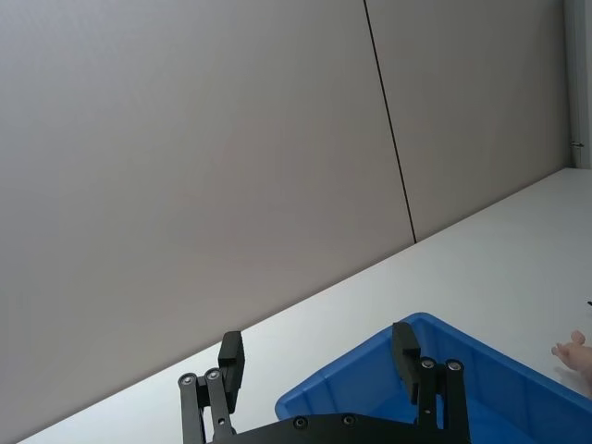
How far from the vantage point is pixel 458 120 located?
0.672m

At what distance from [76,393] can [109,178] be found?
304 mm

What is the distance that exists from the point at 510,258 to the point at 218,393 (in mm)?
524

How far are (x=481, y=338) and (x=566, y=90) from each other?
0.636 m

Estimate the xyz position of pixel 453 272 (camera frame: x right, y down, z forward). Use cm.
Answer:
(23.7, 8.5, 55.2)

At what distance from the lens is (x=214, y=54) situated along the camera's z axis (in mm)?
495

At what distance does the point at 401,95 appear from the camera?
0.619m

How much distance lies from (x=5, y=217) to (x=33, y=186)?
49 millimetres

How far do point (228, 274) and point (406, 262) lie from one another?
29.8 cm

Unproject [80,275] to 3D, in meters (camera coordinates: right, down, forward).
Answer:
(-0.285, 0.077, 0.476)

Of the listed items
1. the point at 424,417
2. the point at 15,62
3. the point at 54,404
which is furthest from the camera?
the point at 54,404

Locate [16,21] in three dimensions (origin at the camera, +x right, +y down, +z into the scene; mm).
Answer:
(-317, -220, 408)

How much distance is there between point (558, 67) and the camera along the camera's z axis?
0.735m

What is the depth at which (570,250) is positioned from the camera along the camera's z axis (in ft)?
1.708

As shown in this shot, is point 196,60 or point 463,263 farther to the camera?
point 463,263

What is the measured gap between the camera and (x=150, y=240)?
19.82 inches

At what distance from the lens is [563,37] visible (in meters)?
0.724

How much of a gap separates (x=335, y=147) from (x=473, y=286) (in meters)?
0.291

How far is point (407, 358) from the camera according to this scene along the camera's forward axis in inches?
6.63

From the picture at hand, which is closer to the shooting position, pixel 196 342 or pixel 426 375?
pixel 426 375

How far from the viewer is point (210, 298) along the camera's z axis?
0.553m

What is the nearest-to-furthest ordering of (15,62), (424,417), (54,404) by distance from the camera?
(424,417) < (15,62) < (54,404)

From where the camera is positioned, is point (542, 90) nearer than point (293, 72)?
No
